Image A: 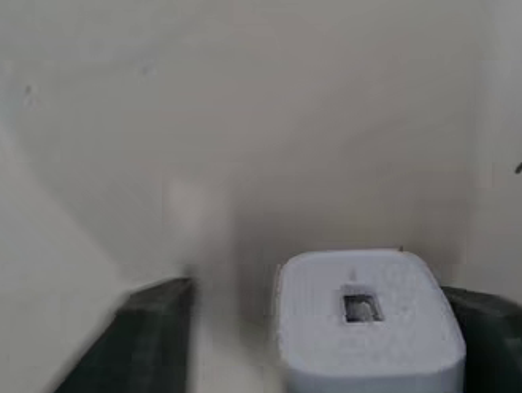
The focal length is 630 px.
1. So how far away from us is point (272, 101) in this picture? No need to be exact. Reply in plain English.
Point (272, 101) has a depth from the camera of 4 in.
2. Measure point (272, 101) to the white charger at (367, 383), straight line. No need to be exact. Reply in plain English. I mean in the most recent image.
The 3D distance between point (272, 101) and the white charger at (367, 383) comes to 2 in.
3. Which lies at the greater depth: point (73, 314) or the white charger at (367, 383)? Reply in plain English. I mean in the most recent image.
For point (73, 314) versus the white charger at (367, 383), the deeper object is point (73, 314).
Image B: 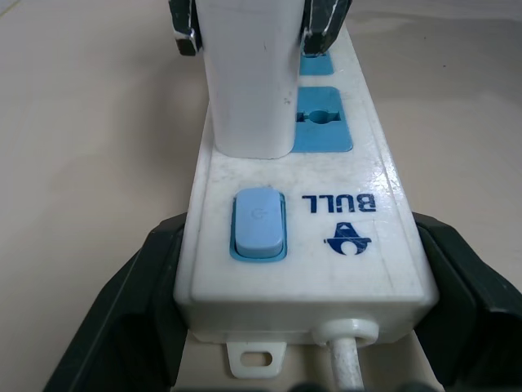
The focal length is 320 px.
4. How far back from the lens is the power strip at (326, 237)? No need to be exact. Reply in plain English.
The camera is separated from the power strip at (326, 237) by 3 in.
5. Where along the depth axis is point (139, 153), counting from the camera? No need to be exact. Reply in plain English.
The photo places point (139, 153) at a depth of 5 in.
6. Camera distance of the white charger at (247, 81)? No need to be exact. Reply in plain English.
The distance between the camera and the white charger at (247, 81) comes out to 3 in.
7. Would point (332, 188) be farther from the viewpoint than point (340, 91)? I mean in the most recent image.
no
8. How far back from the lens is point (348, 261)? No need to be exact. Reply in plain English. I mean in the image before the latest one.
The camera depth at point (348, 261) is 4 in.
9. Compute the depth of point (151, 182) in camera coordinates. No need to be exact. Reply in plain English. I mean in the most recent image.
The photo places point (151, 182) at a depth of 5 in.
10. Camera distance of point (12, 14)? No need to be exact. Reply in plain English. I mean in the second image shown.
Point (12, 14) has a depth from the camera of 9 in.
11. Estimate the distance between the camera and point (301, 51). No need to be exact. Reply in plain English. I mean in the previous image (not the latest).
The camera is separated from point (301, 51) by 4 in.
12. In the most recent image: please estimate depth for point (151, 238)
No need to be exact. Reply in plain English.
The distance between the lens and point (151, 238) is 3 in.
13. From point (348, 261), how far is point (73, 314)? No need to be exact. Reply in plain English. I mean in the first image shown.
The distance from point (348, 261) to point (73, 314) is 2 in.
